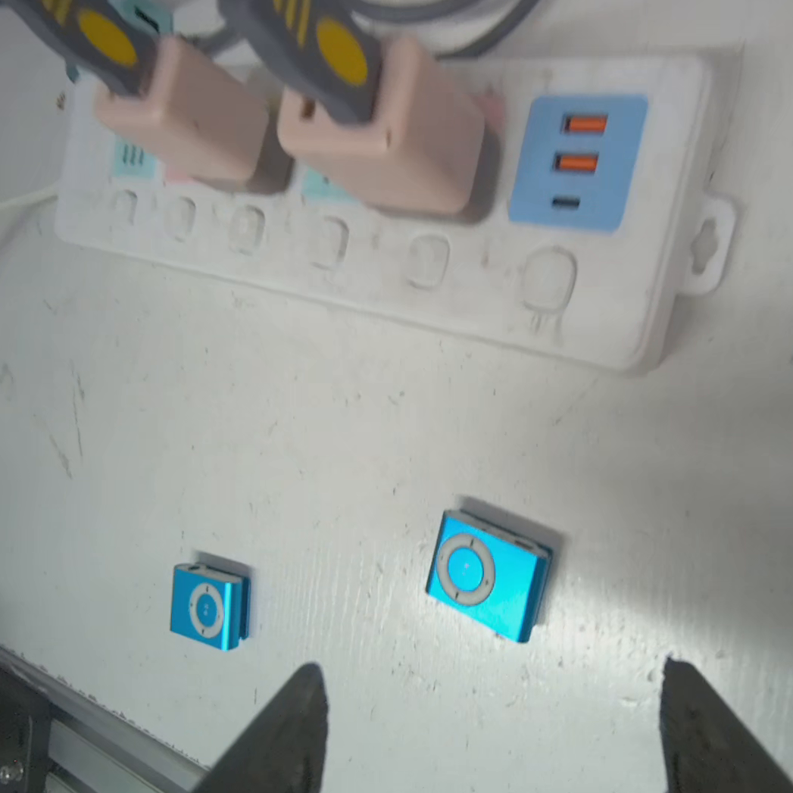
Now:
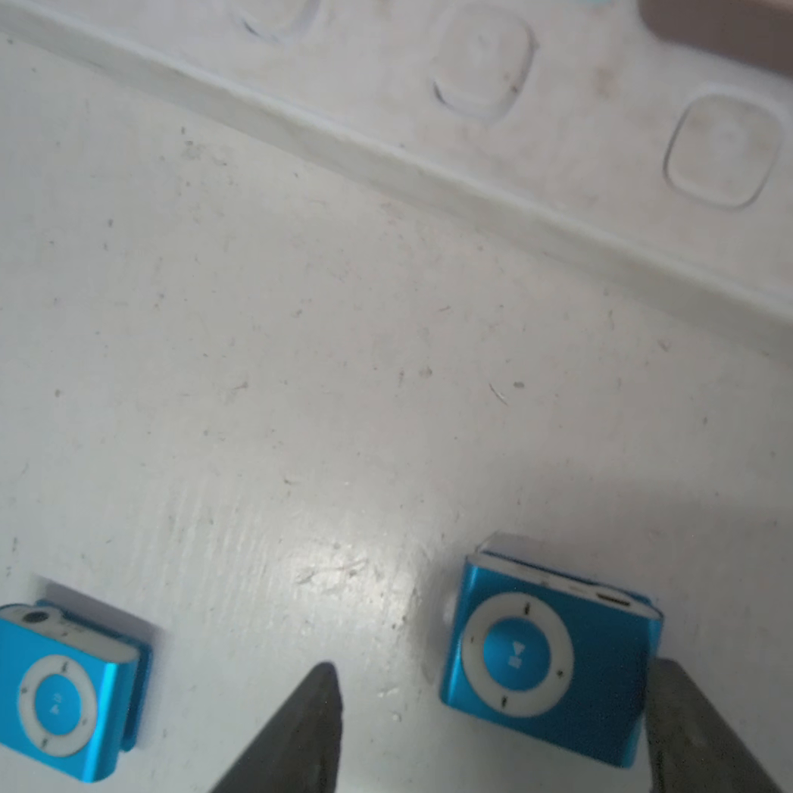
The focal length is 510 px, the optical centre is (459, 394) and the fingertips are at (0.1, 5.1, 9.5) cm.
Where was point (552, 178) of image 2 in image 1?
[361, 291]
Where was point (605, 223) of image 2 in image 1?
[385, 307]
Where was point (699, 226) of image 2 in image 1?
[420, 299]
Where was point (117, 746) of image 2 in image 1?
[237, 629]
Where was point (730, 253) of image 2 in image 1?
[434, 309]
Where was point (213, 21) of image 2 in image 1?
[223, 250]
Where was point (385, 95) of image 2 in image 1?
[292, 269]
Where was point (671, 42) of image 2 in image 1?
[399, 215]
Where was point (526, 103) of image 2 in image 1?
[347, 259]
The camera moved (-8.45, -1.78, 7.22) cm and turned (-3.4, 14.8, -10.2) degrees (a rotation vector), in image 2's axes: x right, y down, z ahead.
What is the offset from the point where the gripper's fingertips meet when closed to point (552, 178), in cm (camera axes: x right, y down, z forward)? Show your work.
Match in image 1: (361, 291)
Lens distortion: small
Without the rotation = (361, 291) rotated by (3.4, -14.8, 10.2) degrees = (237, 219)
Parallax in x = 237 - 552 = -315 px
Pixels from centre = 237 - 459 = -222 px
Depth = (focal length * move right - pixels from centre * move ahead) / parallax = (510 * (-8.45) - (-222) * 7.22) / (-315) = (-4309.5 - (-1602.84)) / (-315) = -2706.66 / (-315) = 8.6 cm
Right of the camera ~ 1.6 cm
Down from the camera ~ -3.4 cm
Offset = (right, down, depth) - fingertips = (1.6, -3.4, 8.6) - (0.1, 5.1, 9.5) = (1.5, -8.5, -0.9) cm
Is that point where the fingertips would close? no
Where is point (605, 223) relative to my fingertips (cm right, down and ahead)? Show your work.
Match in image 1: (385, 307)
Lens distortion: small
Without the rotation = (385, 307) rotated by (3.4, -14.8, 10.2) degrees = (262, 243)
Parallax in x = 262 - 605 = -343 px
Pixels from centre = 262 - 459 = -197 px
Depth = (focal length * move right - pixels from centre * move ahead) / parallax = (510 * (-8.45) - (-197) * 7.22) / (-343) = (-4309.5 - (-1422.34)) / (-343) = -2887.16 / (-343) = 8.4 cm
Right of the camera ~ 2.4 cm
Down from the camera ~ -2.6 cm
Offset = (right, down, depth) - fingertips = (2.4, -2.6, 8.4) - (0.1, 5.1, 9.5) = (2.3, -7.7, -1.1) cm
Is that point where the fingertips would close? no
